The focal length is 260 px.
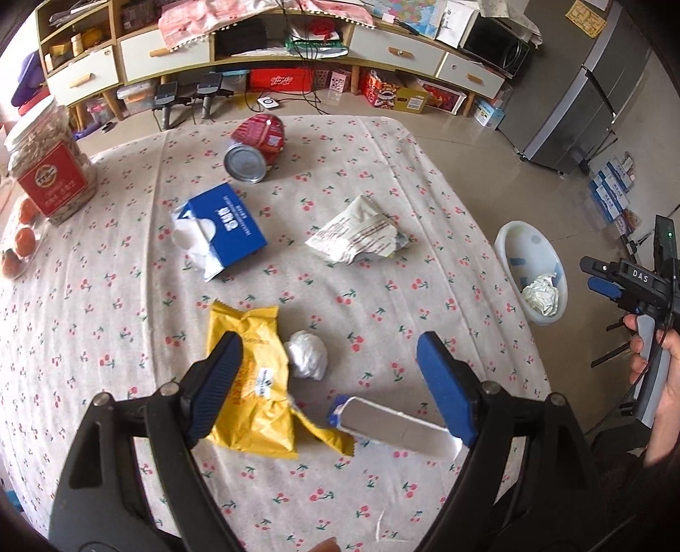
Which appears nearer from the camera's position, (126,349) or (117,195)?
(126,349)

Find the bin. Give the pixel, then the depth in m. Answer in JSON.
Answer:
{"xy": [523, 246], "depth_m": 0.407}

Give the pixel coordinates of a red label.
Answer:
(51,170)

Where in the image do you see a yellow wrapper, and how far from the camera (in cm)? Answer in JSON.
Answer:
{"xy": [251, 382], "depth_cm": 17.9}

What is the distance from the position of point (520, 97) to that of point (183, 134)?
1797 mm

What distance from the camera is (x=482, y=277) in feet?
0.938

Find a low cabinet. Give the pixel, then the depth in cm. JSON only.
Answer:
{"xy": [383, 47], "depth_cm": 81.0}

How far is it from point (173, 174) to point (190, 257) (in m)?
0.124

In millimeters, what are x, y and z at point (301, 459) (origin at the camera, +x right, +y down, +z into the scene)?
(-21, 153, 165)

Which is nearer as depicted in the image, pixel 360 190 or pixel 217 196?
pixel 217 196

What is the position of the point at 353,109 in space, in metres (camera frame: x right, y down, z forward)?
(0.106, -0.686, 0.993)

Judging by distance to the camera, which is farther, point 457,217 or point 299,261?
point 457,217

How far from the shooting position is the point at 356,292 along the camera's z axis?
0.794ft

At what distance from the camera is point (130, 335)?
0.577 ft

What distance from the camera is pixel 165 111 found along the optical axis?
28.29 inches

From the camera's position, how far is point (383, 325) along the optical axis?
23.1 centimetres

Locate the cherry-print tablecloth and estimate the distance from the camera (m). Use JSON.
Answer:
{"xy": [383, 170], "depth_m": 0.326}

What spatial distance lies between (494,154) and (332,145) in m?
1.276

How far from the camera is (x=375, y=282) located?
25.1 centimetres

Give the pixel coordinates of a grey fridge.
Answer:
(587, 98)

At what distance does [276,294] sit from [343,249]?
72 mm

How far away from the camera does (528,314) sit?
29.4 centimetres

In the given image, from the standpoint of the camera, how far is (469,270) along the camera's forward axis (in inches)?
11.08
